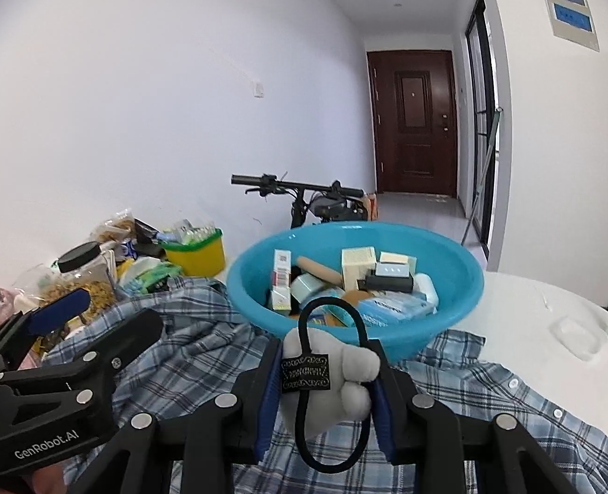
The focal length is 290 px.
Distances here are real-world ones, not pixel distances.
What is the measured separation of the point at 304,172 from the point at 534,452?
1923 mm

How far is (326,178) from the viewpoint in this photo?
7.411 feet

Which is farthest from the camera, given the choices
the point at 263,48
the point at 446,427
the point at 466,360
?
the point at 263,48

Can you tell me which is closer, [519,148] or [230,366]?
[230,366]

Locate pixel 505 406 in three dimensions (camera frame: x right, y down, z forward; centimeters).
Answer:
(20.0, 15.4, 19.9)

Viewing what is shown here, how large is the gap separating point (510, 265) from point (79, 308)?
1785 millimetres

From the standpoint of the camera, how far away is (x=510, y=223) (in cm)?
124.9

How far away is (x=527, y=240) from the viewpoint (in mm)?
1232

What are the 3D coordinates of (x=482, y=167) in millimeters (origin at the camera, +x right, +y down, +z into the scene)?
(1733, -826, 2361)

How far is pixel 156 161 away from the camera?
836 mm

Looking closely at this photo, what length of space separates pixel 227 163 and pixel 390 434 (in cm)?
123.7

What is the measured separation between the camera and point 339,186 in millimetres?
1034

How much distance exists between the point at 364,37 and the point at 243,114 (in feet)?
10.71

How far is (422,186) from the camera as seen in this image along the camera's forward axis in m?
3.87

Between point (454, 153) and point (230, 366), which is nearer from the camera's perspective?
point (230, 366)

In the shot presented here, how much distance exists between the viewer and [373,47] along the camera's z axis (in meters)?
3.25

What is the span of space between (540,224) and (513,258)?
25.9cm

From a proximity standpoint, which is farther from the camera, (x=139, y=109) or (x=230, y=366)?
(x=139, y=109)

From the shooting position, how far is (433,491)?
37 millimetres

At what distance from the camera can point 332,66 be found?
220.2 cm

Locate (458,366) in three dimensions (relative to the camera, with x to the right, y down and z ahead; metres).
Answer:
(0.184, 0.140, 0.284)

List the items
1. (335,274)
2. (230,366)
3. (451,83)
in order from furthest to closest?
(451,83)
(335,274)
(230,366)

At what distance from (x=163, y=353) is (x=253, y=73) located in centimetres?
137.1
